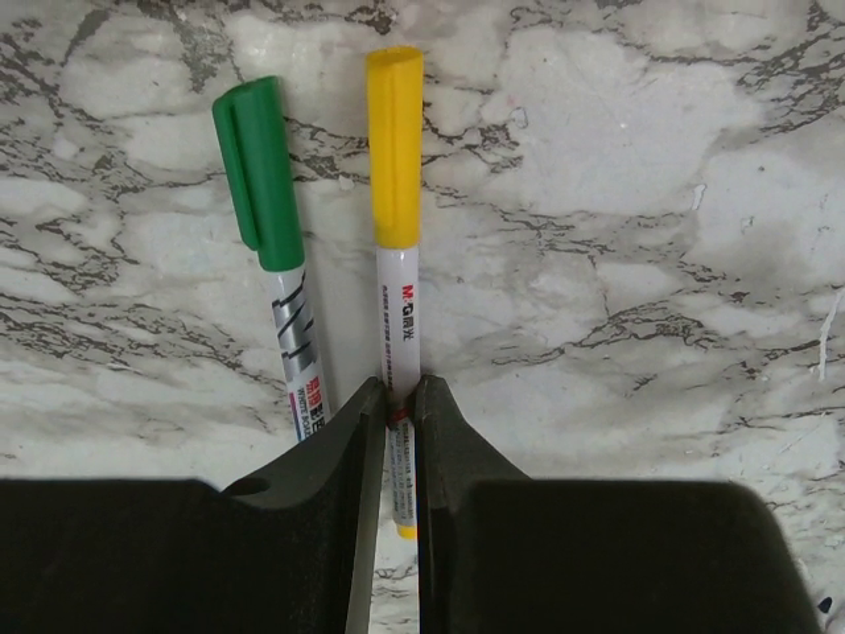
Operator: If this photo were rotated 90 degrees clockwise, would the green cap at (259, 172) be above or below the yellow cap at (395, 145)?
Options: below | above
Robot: above
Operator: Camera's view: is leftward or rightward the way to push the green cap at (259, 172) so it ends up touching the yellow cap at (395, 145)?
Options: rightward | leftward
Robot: rightward
